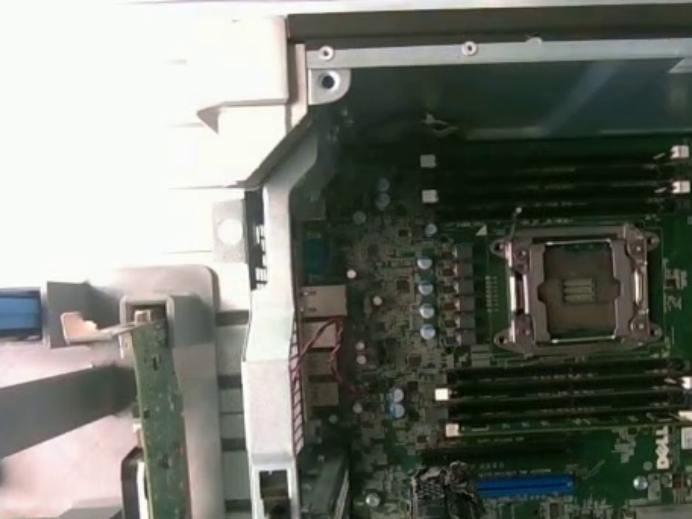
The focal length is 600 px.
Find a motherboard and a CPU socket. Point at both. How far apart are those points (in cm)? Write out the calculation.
Motherboard: at (550, 330), depth ≈ 35.9 cm
CPU socket: at (577, 279), depth ≈ 35.9 cm
Offset across the image ≈ 3.4 cm
Depth offset = 35.9 − 35.9 = 0.0 cm
Straight-line distance = √(offset across the image² + depth offset²) = √(3.4² + 0.0²) = 3.4 cm
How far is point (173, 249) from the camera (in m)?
0.37
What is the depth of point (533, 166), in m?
0.36
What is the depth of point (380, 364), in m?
0.36
